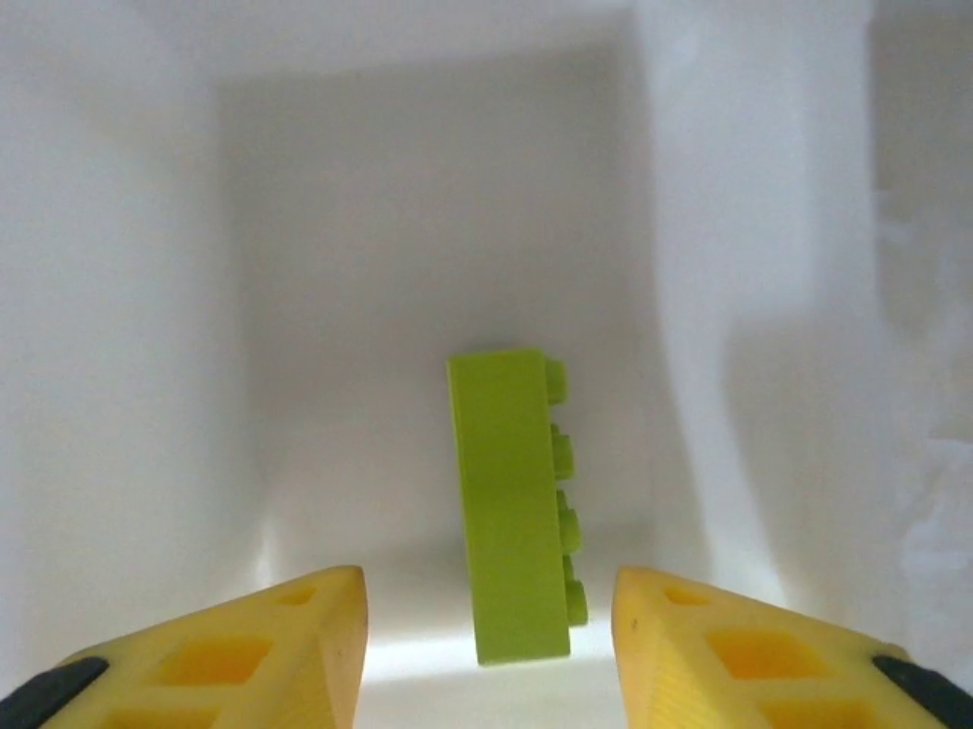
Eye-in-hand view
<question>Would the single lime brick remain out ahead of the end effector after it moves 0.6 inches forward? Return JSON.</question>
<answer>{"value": true}</answer>
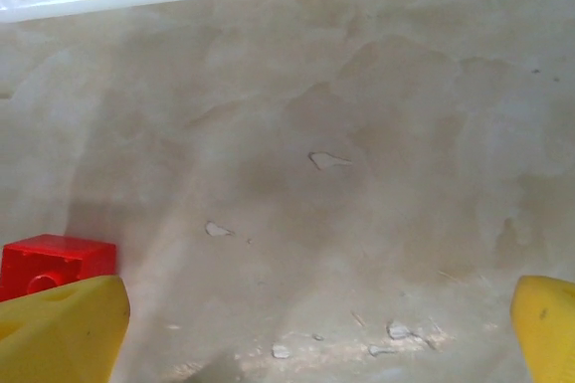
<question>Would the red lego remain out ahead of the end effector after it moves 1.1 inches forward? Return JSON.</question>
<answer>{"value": true}</answer>
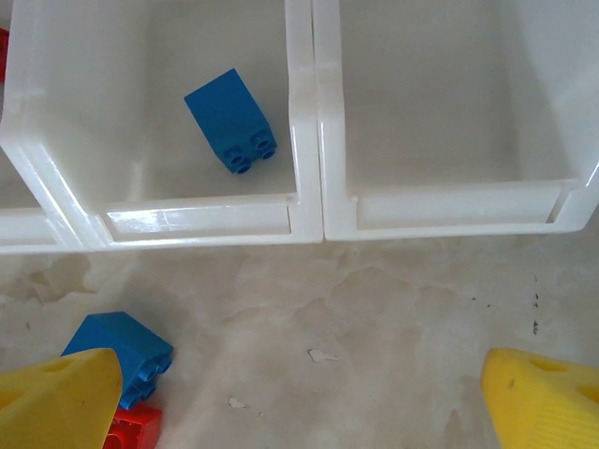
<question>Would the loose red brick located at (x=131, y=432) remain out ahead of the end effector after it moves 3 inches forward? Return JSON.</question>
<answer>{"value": false}</answer>
